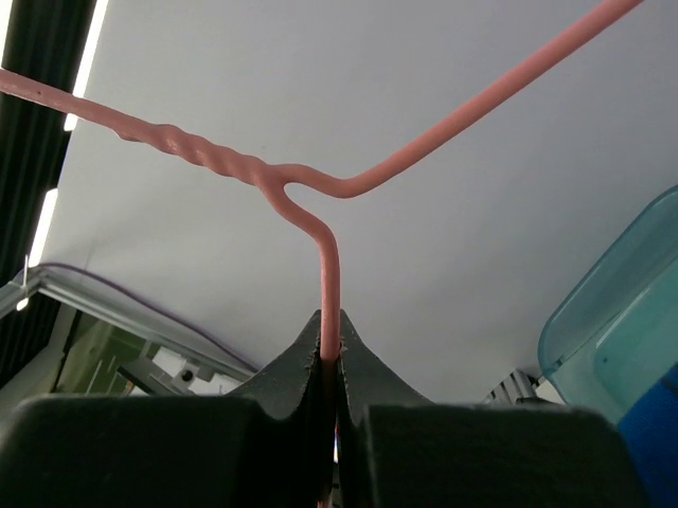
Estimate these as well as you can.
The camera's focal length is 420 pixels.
Looking at this photo, is pixel x=524, y=16 or pixel x=117, y=347 farther from where the picture was taken?
pixel x=117, y=347
What distance separates pixel x=524, y=16 from pixel x=57, y=293, in cm?
91.5 cm
How far does pixel x=645, y=87 lie from the point of view of this shot, in cm?
59.0 cm
I want to know how far pixel x=117, y=347 is from pixel x=67, y=362. I need it in cm.
48.0 cm
